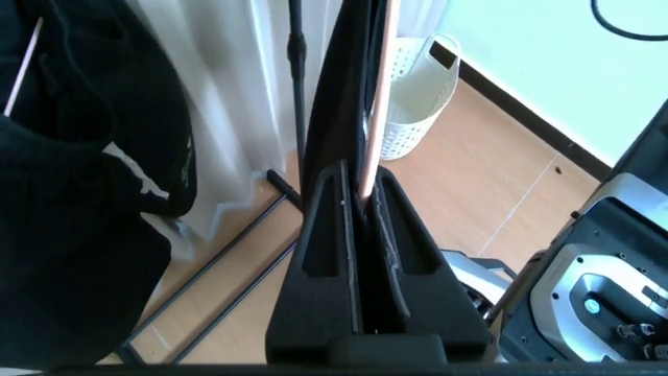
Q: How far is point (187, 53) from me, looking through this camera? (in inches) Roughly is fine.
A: 24 in
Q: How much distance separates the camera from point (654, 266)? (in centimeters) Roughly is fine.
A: 42 cm
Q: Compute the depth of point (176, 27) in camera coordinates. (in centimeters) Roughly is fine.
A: 56 cm
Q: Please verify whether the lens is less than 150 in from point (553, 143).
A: yes
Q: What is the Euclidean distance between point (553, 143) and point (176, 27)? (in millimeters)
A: 1601 mm
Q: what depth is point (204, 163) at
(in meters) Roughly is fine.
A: 0.94 m
